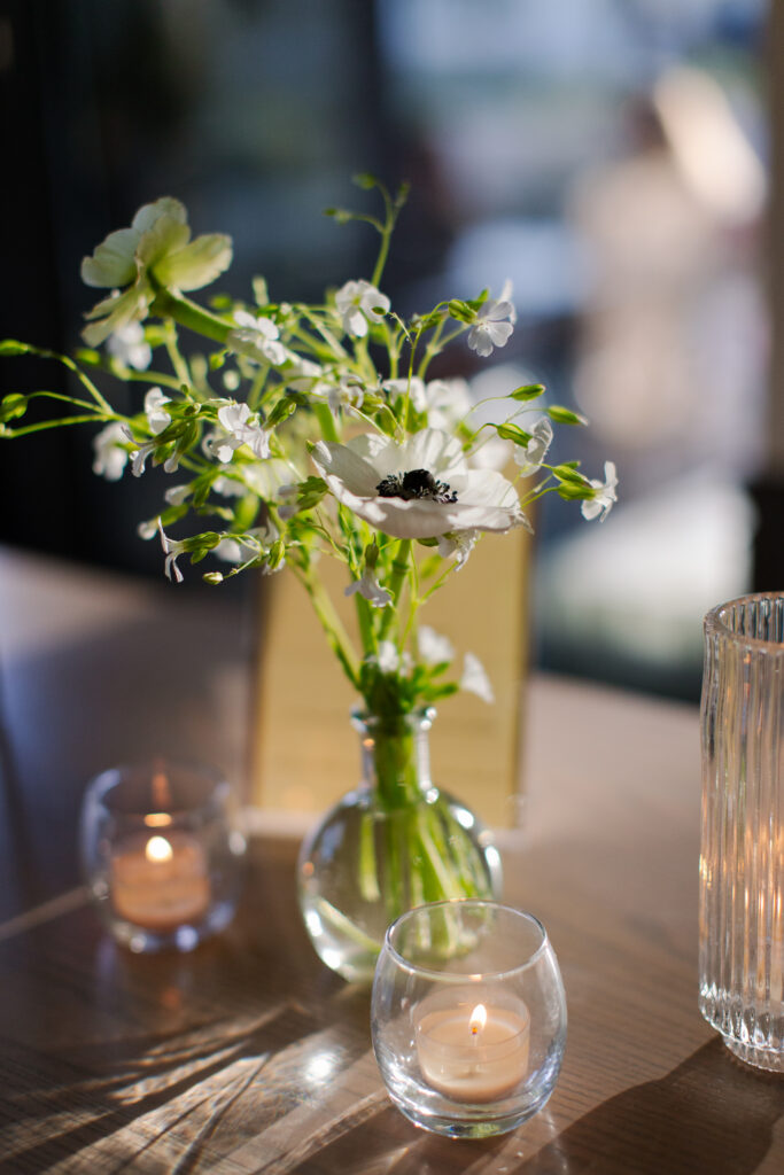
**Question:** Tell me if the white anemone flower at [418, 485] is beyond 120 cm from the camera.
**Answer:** no

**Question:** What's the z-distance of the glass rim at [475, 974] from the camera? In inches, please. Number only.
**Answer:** 23.5

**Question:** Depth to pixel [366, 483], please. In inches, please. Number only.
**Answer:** 24.0

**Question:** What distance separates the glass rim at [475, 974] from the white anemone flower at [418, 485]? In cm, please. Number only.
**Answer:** 16.0

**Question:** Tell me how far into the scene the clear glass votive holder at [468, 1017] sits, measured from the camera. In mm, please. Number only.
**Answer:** 610

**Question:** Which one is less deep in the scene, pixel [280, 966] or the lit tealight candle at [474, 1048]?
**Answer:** lit tealight candle at [474, 1048]

